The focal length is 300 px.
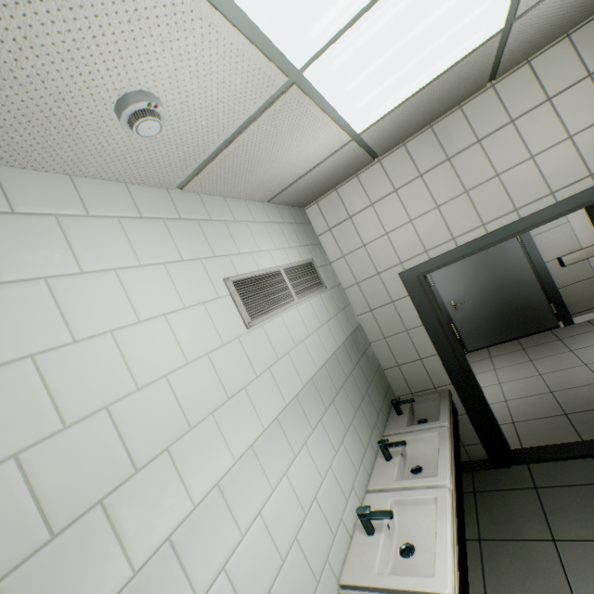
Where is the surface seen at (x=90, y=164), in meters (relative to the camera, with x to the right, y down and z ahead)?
(-0.87, -0.56, 1.25)

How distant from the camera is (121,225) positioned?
4.47 feet

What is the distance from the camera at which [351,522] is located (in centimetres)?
184

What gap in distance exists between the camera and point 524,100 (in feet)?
7.71

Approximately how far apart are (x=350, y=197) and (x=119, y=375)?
8.80 ft

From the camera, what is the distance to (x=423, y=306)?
117 inches

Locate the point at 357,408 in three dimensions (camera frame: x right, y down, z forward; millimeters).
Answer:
(509, 936, 2486)

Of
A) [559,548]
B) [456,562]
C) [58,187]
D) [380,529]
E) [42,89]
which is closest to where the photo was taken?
[42,89]

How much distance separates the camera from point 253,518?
131 cm

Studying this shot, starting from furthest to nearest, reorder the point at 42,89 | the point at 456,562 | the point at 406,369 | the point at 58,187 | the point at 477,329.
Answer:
the point at 477,329 > the point at 406,369 > the point at 456,562 > the point at 58,187 > the point at 42,89

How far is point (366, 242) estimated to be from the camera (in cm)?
312

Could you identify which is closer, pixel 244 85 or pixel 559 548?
pixel 244 85

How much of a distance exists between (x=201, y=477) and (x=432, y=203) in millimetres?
2787

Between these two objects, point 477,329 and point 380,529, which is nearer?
point 380,529

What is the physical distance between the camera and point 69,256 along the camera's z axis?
1.13m

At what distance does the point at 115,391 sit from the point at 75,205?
78cm

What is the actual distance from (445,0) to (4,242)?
6.53ft

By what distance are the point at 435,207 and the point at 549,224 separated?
359 cm

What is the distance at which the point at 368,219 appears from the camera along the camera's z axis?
3.06 m

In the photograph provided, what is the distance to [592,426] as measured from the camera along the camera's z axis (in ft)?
9.62

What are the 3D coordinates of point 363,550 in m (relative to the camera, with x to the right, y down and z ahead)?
(0.37, 1.41, 1.65)

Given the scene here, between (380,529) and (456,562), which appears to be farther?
(380,529)

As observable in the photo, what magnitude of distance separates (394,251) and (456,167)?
0.88m
